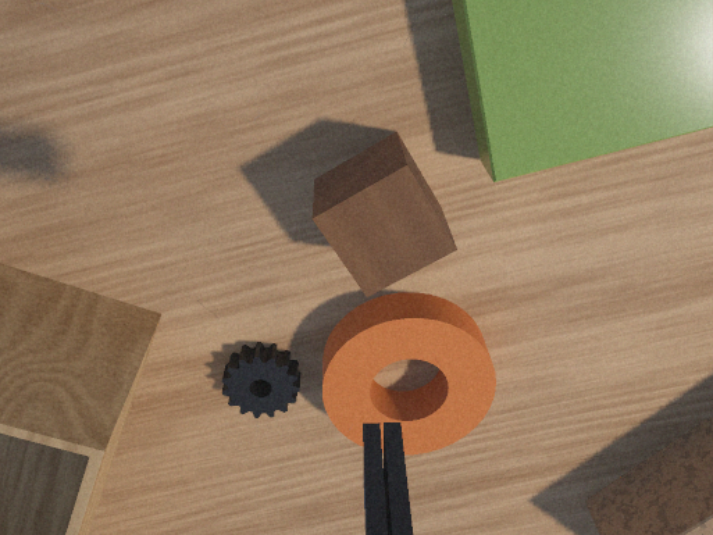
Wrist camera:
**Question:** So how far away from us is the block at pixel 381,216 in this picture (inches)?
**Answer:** 8.2

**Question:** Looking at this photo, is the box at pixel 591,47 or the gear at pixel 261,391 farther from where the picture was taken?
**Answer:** gear

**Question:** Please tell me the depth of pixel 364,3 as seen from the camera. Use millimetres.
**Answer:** 209

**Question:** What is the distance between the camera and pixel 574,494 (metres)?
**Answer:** 0.324

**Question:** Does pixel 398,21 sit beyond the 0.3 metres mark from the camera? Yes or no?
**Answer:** No

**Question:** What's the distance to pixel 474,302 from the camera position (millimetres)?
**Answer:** 267

